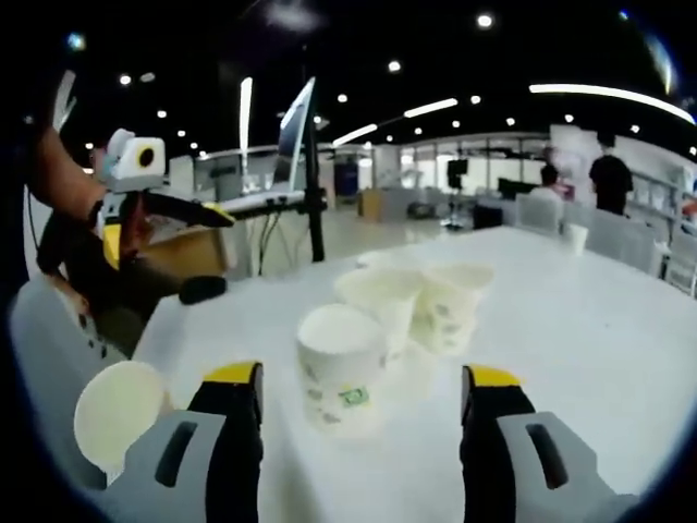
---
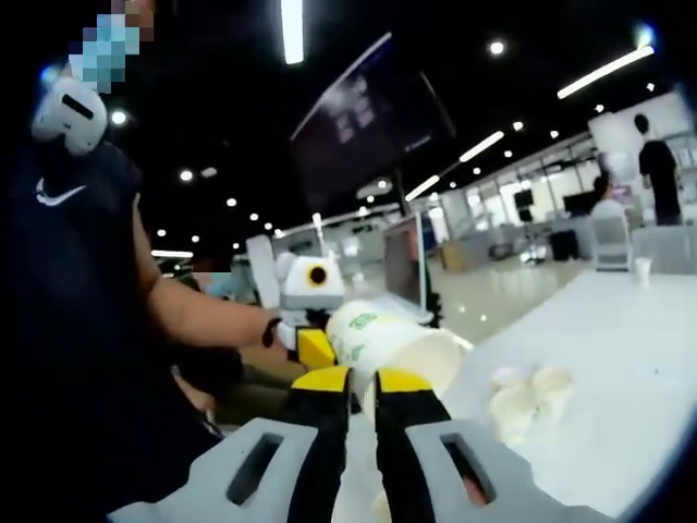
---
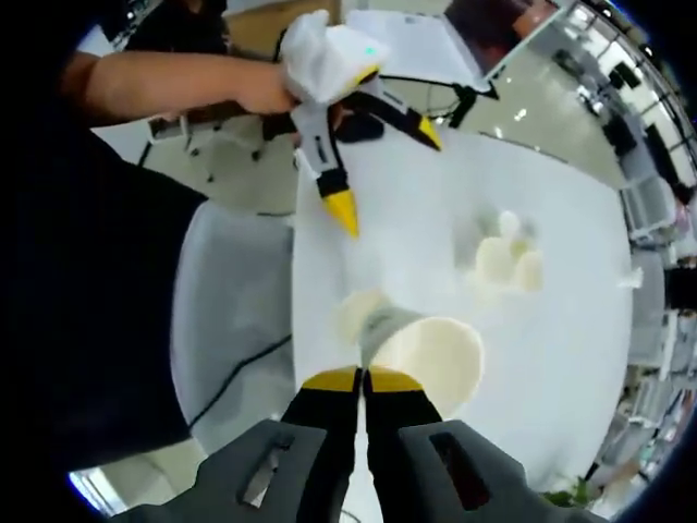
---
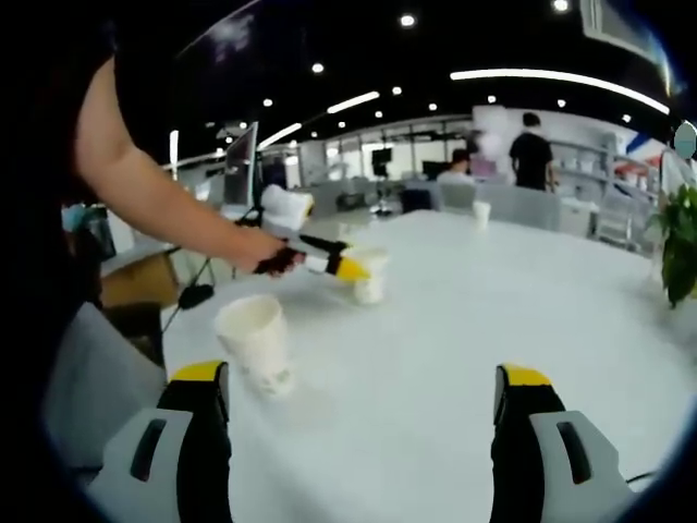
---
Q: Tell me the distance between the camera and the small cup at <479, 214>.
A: 82.1 centimetres.
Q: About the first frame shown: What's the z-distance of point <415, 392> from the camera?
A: It's roughly 17.0 centimetres from the lens.
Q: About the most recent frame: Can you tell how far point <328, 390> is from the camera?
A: 23.2 centimetres, roughly.
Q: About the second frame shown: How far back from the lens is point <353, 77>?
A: Roughly 48.6 centimetres.
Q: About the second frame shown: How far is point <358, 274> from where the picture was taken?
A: 619.1 centimetres.
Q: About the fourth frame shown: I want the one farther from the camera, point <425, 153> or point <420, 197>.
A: Point <425, 153>, by depth.
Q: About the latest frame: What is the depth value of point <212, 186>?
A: Depth: 487.7 centimetres.
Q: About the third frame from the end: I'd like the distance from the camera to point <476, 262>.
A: Estimated at 490.3 centimetres.
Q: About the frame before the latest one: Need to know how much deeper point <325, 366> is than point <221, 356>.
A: Approximately 8.5 centimetres.
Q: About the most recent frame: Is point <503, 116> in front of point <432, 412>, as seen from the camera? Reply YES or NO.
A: NO
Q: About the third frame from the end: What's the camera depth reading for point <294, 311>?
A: Roughly 26.1 centimetres.
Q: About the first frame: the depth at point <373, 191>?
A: Roughly 512.9 centimetres.
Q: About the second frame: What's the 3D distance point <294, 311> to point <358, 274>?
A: approx 593.4 centimetres
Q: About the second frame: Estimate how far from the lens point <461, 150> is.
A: The depth is 416.9 centimetres.
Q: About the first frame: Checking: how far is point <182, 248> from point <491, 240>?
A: 186.2 centimetres or so.
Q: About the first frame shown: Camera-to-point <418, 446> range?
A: Maybe 12.0 centimetres.
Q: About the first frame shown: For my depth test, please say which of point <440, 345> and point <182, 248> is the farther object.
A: Point <182, 248> is the farther one.
